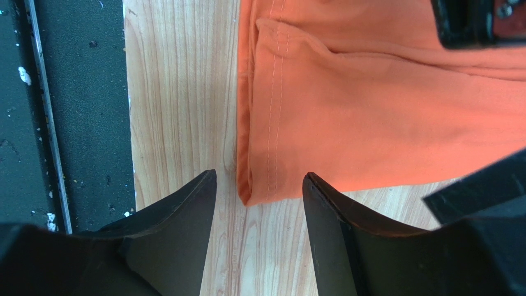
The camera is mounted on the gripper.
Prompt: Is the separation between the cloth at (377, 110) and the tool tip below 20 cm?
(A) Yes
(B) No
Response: A

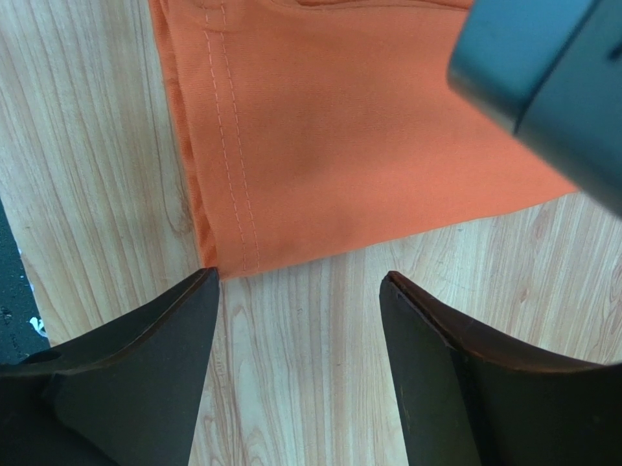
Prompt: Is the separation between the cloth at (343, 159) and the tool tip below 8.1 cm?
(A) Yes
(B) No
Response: A

